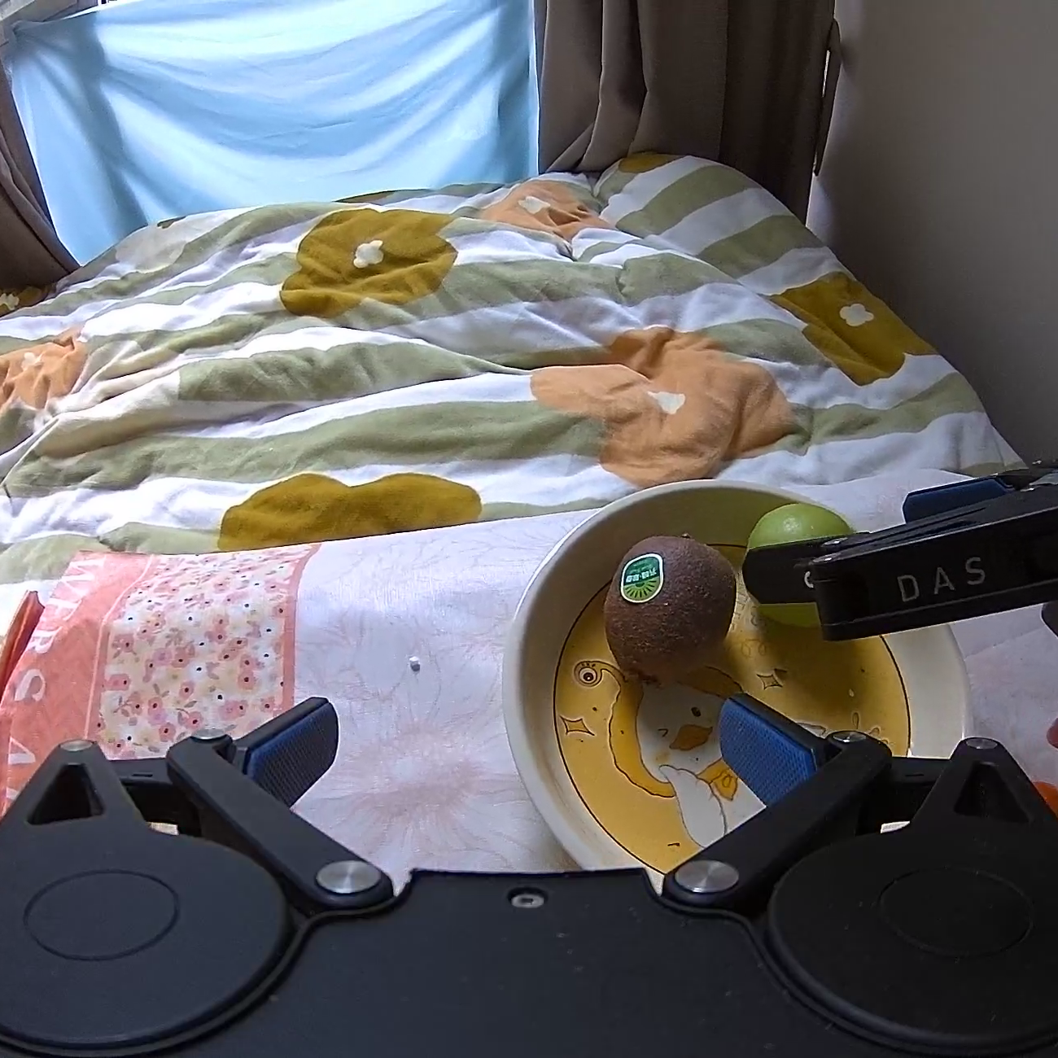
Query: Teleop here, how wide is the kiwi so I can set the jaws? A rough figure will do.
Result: around 49 millimetres
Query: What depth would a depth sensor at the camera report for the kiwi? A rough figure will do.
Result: around 219 millimetres
